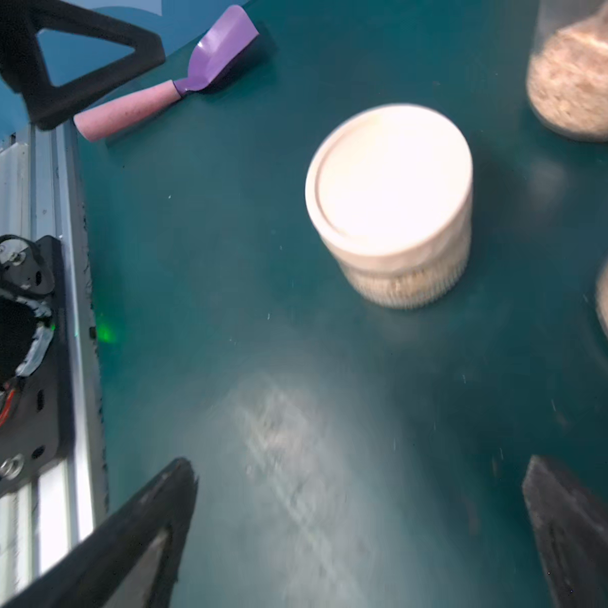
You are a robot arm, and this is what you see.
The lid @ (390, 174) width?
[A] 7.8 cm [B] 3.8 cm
A
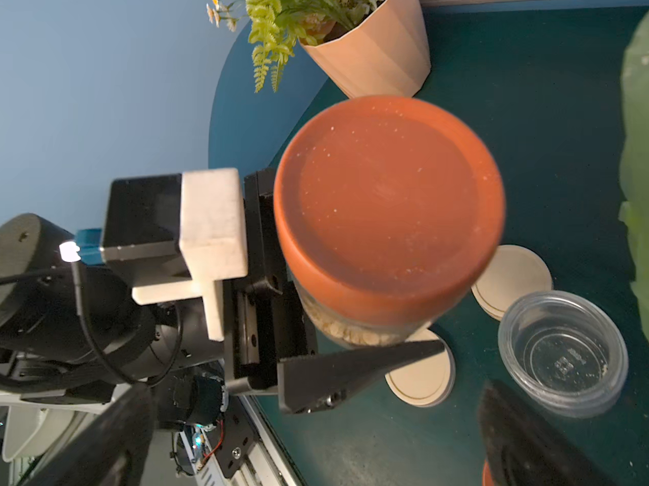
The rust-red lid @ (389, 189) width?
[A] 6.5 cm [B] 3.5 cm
A
